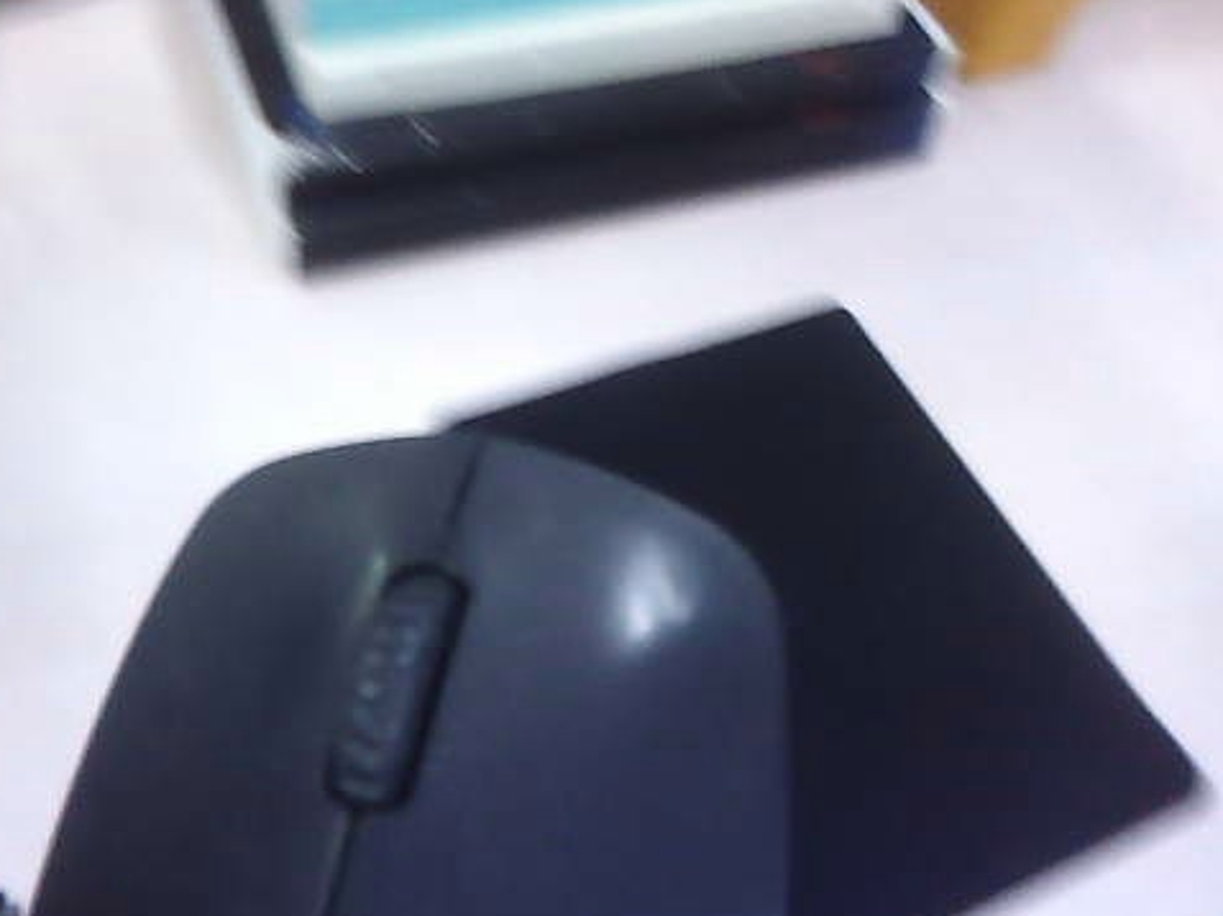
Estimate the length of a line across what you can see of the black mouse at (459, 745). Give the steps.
Physical span ≈ 5.7 cm
Endpoints: (90, 745), (781, 745)
Span in pixels = 781 - 90 = 691 px
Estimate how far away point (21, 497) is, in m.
0.38
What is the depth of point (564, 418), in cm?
42.3
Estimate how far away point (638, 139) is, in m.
0.47
